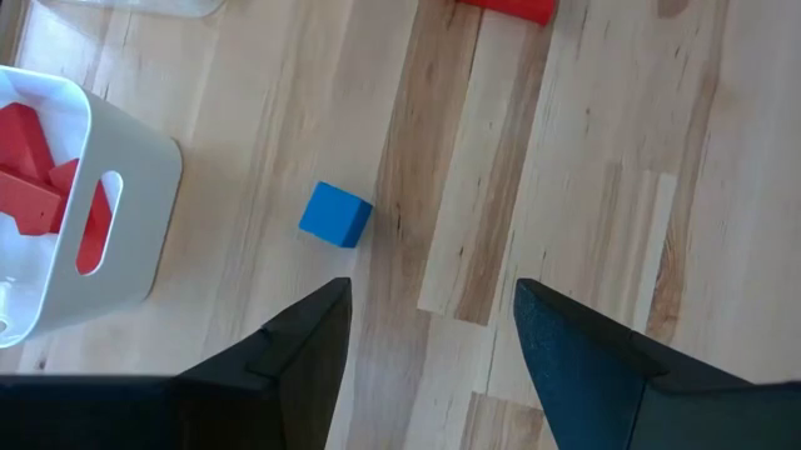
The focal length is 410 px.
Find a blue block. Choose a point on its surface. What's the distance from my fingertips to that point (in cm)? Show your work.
Where the fingertips would meet: pixel (440, 299), depth ≈ 11.0 cm
Blue block: pixel (334, 214), depth ≈ 23.4 cm
Ahead = object depth − fingertip depth = 23.4 − 11.0 = 12.4 cm
Right of the fingertips ≈ -5.0 cm
Down from the fingertips ≈ -2.7 cm
Distance = √(ahead² + right² + down²) = √(12.4² + (-5.0)² + (-2.7)²) = 13.6 cm
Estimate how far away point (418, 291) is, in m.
0.254
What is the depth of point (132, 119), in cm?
23.8
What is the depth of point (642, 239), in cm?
23.8
